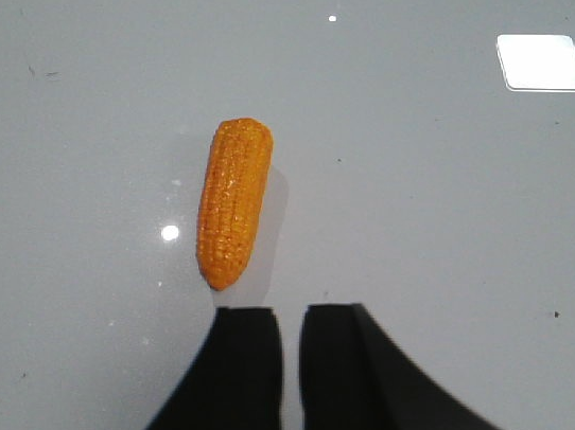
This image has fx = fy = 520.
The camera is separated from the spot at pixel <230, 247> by 0.34 m.
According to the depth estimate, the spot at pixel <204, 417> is 0.08 m from the camera.
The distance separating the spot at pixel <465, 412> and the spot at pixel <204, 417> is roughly 0.04 m.
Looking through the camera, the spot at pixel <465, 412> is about 0.08 m away.
